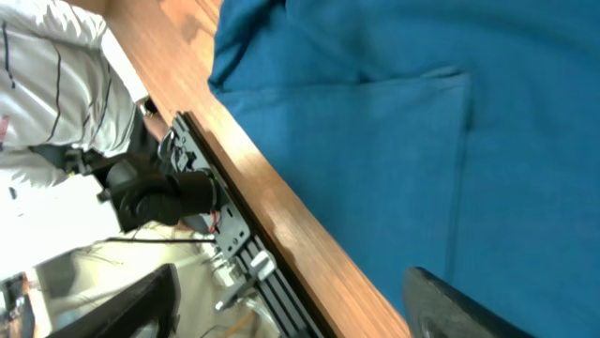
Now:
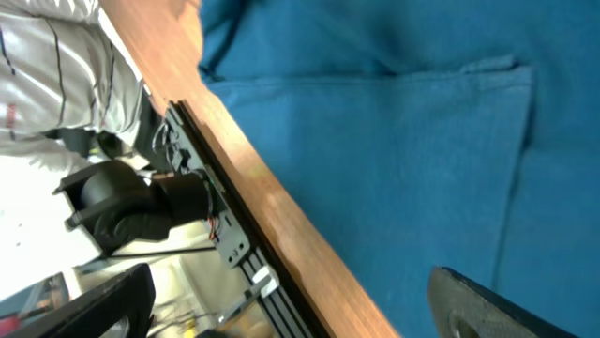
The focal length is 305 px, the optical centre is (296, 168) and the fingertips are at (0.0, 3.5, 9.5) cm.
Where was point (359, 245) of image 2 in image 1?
[346, 222]
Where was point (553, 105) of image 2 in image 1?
[483, 101]
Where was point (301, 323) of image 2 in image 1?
[297, 302]
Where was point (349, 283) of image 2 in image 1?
[338, 257]
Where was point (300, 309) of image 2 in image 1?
[295, 288]
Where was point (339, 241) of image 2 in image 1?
[330, 221]
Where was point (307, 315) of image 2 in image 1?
[301, 294]
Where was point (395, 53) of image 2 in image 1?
[370, 65]
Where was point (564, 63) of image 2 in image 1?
[487, 72]
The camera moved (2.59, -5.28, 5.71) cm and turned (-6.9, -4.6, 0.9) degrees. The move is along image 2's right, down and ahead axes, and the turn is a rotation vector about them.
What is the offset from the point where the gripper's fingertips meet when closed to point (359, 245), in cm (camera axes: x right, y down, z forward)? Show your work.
In image 1: (346, 222)
Lens distortion: small
Corrected for the turn = (346, 222) rotated by (6.9, 4.6, -0.9) degrees = (371, 184)
Shift in y = 184 - 245 = -61 px
Pixels from centre = 184 - 168 = 16 px
Depth = (focal length × move down - pixels from centre × move ahead) / shift = (305 × (-5.28) - 16 × 5.71) / (-61) = (-1610.4 - 91.36) / (-61) = -1701.76 / (-61) = 27.9 cm
Right of the camera = (x - centre x) × depth / focal length = (359 - 296) × 27.9 / 305 = 5.8 cm
Down from the camera = (y - centre y) × depth / focal length = (245 - 168) × 27.9 / 305 = 7.0 cm
From the fingertips = (right, down, depth) - fingertips = (5.8, 7.0, 27.9) - (0.0, 3.5, 9.5) = (5.8, 3.5, 18.4) cm
Between the fingers? no
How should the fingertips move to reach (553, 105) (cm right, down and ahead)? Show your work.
In image 1: (483, 101)
Lens distortion: small
Corrected for the turn = (483, 101) rotated by (6.9, 4.6, -0.9) degrees = (525, 53)
Shift in y = 53 - 105 = -52 px
Pixels from centre = 53 - 168 = -115 px
Depth = (focal length × move down - pixels from centre × move ahead) / shift = (305 × (-5.28) - (-115) × 5.71) / (-52) = (-1610.4 - (-656.65)) / (-52) = -953.75 / (-52) = 18.3 cm
Right of the camera ≈ 15.6 cm
Down from the camera ≈ -3.8 cm
From the fingertips = (right, down, depth) - fingertips = (15.6, -3.8, 18.3) - (0.0, 3.5, 9.5) = (15.6, -7.3, 8.8) cm
Between the fingers? no
